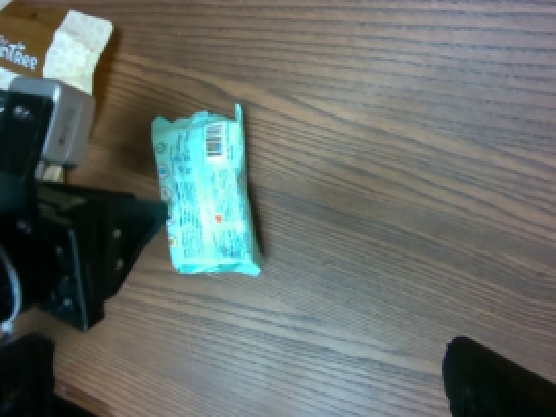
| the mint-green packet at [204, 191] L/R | Left |
